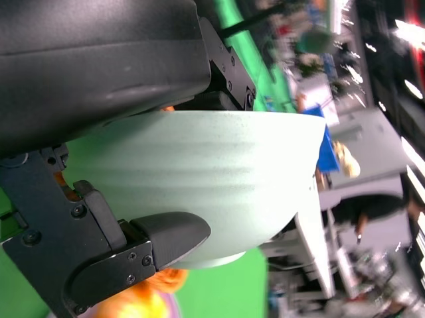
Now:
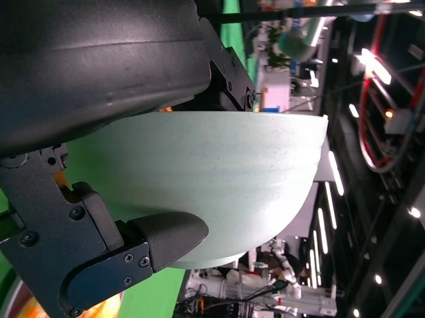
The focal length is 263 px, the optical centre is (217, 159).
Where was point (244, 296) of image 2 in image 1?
out of view
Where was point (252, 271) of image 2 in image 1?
[354, 298]
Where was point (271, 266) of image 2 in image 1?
[376, 288]
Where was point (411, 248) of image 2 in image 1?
out of view
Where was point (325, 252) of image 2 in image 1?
out of view
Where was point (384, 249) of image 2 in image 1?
out of view
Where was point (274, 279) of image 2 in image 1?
[386, 304]
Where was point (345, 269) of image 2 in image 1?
out of view
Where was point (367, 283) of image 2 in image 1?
out of view
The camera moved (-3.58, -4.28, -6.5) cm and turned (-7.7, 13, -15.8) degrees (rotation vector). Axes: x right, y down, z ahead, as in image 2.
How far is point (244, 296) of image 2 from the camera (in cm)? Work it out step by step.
Match in image 1: out of view, so can't triangulate
Estimated depth ≈ 253.5 cm
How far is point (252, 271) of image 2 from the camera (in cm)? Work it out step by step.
Match in image 1: (354, 298)
Lens distortion: small
Corrected for the turn = (354, 298) rotated by (7.7, -13, 15.8) degrees = (248, 268)
Disparity in x = 248 - 252 = -4 px, too small to triangulate
Estimated depth ≈ 273.0 cm
